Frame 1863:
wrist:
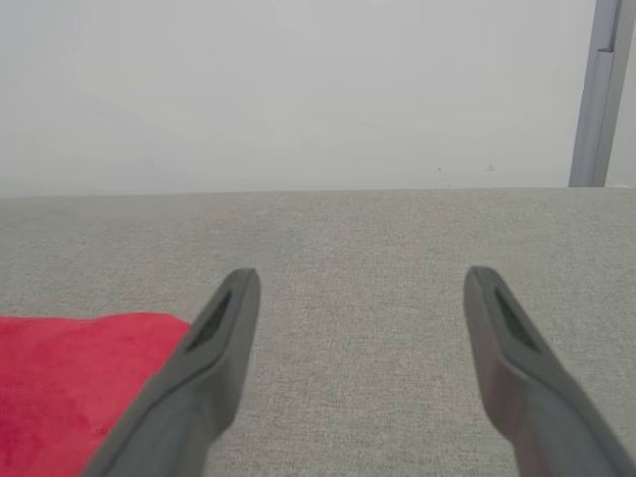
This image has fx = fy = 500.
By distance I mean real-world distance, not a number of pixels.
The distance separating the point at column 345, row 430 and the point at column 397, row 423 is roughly 25 mm.
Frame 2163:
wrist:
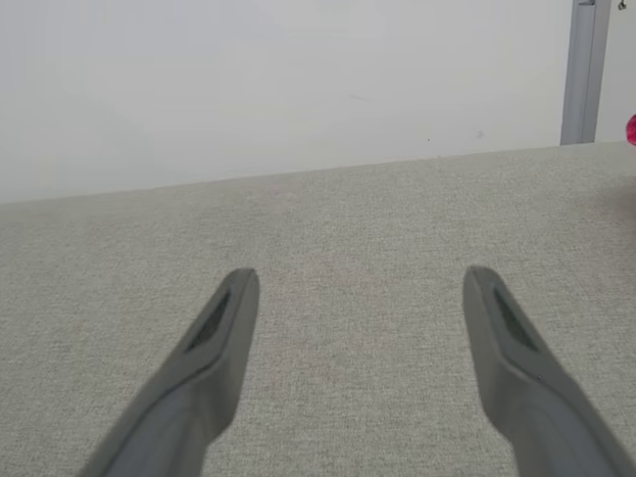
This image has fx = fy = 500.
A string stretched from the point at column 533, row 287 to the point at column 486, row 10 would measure 404 mm.
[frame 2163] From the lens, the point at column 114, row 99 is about 617 mm away.
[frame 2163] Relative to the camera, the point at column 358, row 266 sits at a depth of 317 mm.
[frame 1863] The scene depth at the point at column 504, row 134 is 623 mm.
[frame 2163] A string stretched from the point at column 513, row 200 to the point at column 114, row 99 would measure 488 mm.
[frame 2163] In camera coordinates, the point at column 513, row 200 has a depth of 365 mm.
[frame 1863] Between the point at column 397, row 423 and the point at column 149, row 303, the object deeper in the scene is the point at column 149, row 303.
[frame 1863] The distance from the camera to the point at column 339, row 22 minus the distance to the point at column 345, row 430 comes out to 322 mm.
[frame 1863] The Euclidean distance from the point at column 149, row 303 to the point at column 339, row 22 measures 398 mm.
